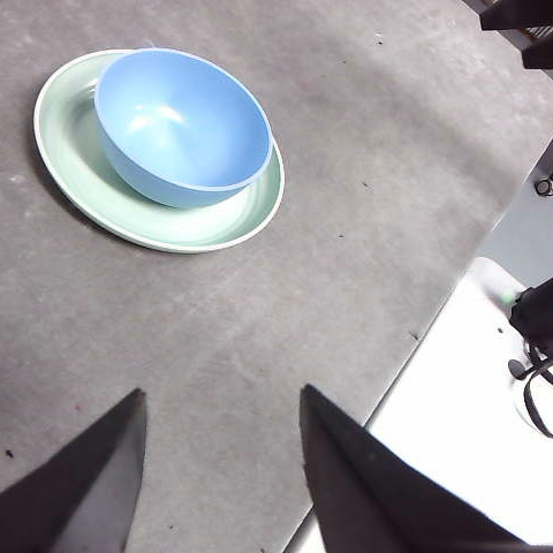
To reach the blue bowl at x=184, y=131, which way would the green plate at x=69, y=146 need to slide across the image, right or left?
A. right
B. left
A. right

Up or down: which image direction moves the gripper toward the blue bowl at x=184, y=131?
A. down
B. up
B. up

